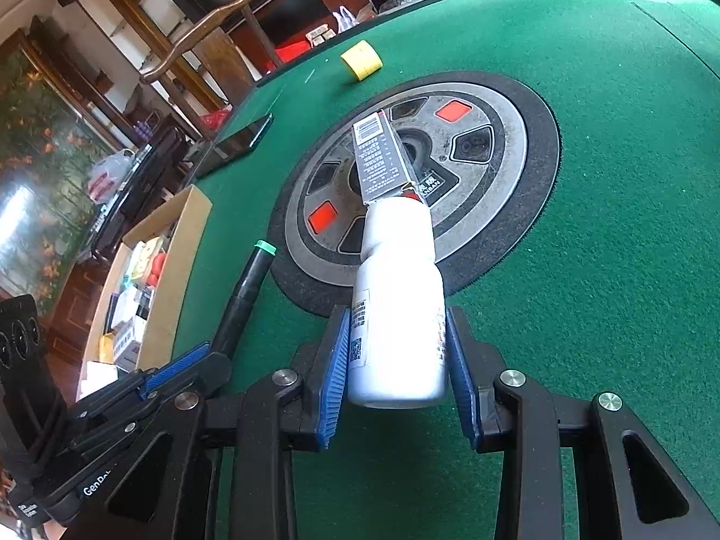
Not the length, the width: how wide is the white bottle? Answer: 31 millimetres.
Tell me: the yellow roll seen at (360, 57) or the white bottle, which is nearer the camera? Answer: The white bottle.
